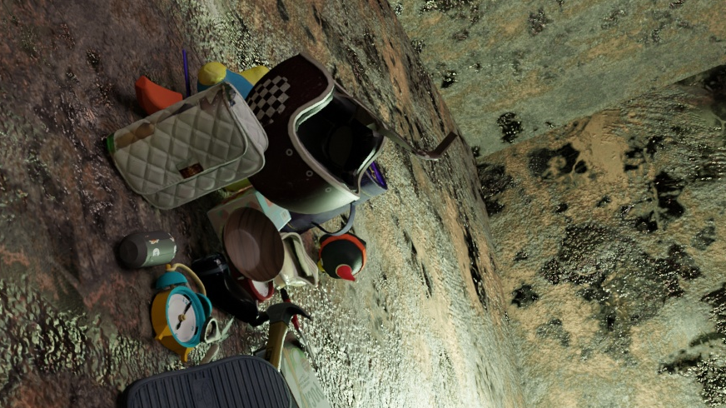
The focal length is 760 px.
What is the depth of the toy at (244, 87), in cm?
125.0
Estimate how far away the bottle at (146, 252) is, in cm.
101.9
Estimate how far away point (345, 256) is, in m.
1.494
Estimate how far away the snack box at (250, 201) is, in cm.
124.6
